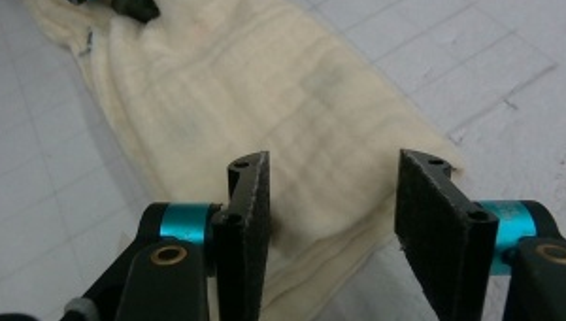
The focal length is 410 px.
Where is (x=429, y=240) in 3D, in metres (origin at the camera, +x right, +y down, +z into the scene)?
(0.028, 0.016, 0.079)

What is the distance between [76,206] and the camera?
13.8 centimetres

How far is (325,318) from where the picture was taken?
4.28 inches

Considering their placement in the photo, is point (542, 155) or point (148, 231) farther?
point (542, 155)

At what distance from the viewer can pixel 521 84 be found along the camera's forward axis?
136mm

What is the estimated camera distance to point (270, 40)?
0.140m

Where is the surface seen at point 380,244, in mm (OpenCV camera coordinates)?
(24, 21, 102)

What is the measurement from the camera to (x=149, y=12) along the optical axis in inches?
6.23

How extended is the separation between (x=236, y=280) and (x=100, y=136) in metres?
0.106

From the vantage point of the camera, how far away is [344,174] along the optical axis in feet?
0.338

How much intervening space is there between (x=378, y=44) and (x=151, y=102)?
0.278ft

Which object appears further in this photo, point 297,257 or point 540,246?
point 297,257

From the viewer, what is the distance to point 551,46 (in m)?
0.142

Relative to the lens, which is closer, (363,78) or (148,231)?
(148,231)

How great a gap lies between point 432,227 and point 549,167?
6.8cm

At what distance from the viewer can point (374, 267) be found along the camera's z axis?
112 millimetres

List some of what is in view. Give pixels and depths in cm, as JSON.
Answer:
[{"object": "towel", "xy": [270, 104], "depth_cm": 12.4}]

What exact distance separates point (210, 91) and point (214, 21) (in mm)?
38
